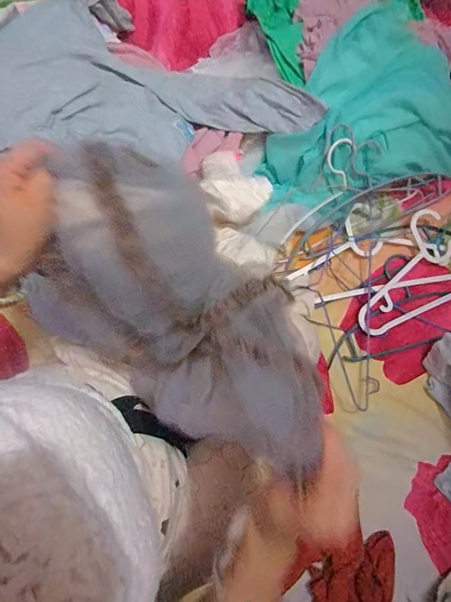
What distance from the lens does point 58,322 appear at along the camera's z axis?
0.652 metres

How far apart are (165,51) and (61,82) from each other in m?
0.383

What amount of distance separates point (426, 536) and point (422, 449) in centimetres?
13.3

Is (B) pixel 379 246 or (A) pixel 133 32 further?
(A) pixel 133 32

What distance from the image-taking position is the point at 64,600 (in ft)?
0.703

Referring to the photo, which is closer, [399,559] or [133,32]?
[399,559]

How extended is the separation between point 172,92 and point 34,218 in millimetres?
427

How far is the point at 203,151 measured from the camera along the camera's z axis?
1.941ft

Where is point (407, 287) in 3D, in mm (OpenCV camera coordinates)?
(339, -25, 648)

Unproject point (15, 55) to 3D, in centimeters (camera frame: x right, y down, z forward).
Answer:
(-30.8, -36.2, 50.7)

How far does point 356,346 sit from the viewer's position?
637 mm

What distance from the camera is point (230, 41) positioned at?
72.0cm

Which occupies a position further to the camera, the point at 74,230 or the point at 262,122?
the point at 262,122

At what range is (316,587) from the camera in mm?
568

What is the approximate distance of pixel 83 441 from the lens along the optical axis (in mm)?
300

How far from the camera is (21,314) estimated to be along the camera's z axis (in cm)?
63.0

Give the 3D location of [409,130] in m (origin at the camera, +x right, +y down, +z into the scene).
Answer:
(0.324, -0.300, 0.604)

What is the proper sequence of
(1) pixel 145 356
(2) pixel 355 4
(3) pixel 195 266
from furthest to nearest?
1. (2) pixel 355 4
2. (1) pixel 145 356
3. (3) pixel 195 266

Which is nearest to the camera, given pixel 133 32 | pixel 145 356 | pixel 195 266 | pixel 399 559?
pixel 195 266

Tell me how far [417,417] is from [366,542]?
0.727 feet

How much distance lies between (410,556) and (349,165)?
0.665 meters

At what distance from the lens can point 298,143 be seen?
60.8 centimetres

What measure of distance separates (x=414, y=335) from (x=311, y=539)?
0.396 metres
